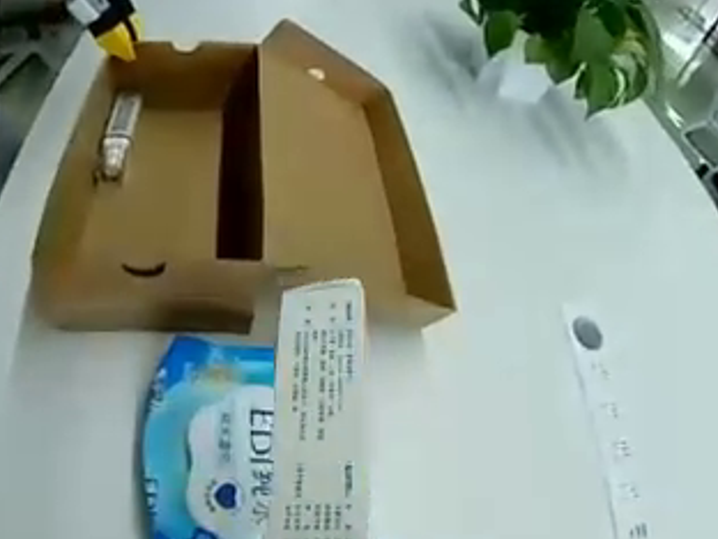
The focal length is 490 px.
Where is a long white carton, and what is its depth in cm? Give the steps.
Pixel: (318, 468)
Edge pixels: (272, 473), (369, 477)
Size in the image = sqrt((369 - 272)^2 + (477 - 473)^2) = 97 px
True size: about 2.5 cm
Distance from the camera = focal length * true size / size in the image = 490 * 2.5 / 97 = 12.6 cm
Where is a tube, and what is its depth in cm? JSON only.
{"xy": [120, 139], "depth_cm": 40.9}
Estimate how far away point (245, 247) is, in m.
0.36
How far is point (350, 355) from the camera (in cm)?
14.0
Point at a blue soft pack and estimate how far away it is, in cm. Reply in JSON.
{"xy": [210, 452], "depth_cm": 28.3}
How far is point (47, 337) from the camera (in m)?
0.34
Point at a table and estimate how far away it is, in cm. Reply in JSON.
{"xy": [585, 491], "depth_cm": 36.6}
